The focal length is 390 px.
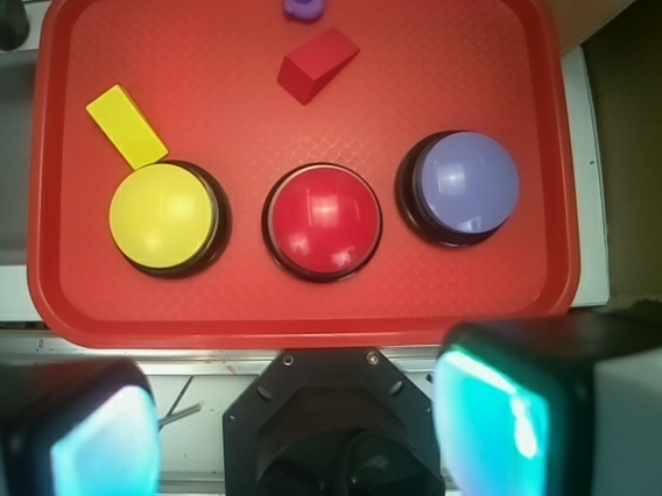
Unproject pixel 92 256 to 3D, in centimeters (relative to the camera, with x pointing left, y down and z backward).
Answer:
(18.1, 0.7, -27.5)

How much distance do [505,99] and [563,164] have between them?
0.069m

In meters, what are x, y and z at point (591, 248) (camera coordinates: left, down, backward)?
(-0.220, 0.001, -0.328)

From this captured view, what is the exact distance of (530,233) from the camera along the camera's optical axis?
309 mm

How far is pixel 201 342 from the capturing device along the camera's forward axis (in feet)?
0.873

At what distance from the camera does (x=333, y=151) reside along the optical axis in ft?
0.978

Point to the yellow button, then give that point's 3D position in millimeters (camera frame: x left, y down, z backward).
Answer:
(164, 217), at (109, -20, -244)

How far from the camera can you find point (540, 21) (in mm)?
309

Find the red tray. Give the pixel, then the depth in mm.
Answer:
[551, 170], 306 mm

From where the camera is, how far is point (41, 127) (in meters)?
0.265

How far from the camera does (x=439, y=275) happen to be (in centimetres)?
30.0

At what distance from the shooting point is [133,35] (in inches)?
11.36

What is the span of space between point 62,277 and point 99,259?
33mm

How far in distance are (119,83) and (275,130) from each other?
5.18 inches

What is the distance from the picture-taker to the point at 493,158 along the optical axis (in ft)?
0.890

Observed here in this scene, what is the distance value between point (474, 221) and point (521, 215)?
0.066 meters

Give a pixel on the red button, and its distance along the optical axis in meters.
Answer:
[324,219], 0.256 meters

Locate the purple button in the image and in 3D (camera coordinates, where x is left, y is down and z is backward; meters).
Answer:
(464, 184), at (-0.092, -0.043, -0.269)

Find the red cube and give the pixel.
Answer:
(316, 64)

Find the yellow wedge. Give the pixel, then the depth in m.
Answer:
[125,126], 0.265 m
